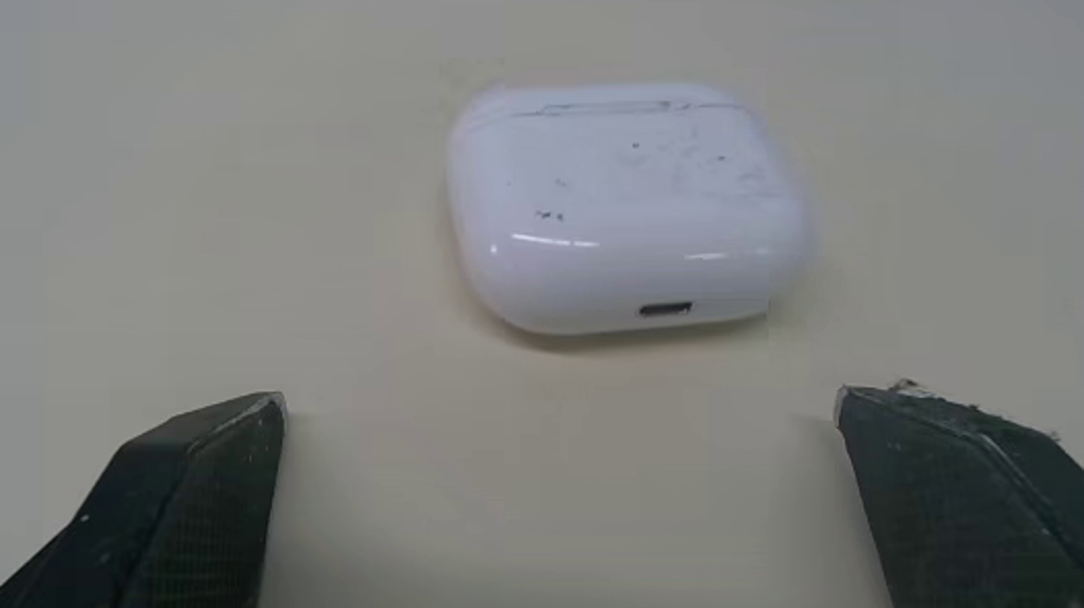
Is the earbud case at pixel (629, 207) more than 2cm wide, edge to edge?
Yep
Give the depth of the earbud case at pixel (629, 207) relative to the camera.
About 10.9cm
